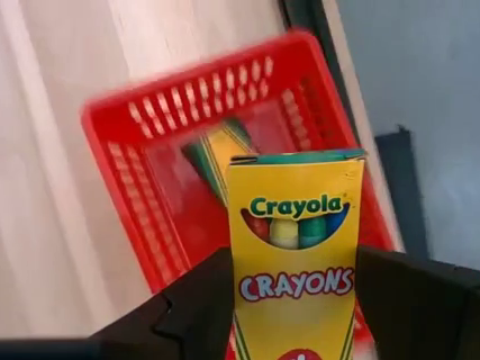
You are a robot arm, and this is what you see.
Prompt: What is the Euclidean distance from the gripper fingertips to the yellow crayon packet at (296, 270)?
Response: 1.0 cm.

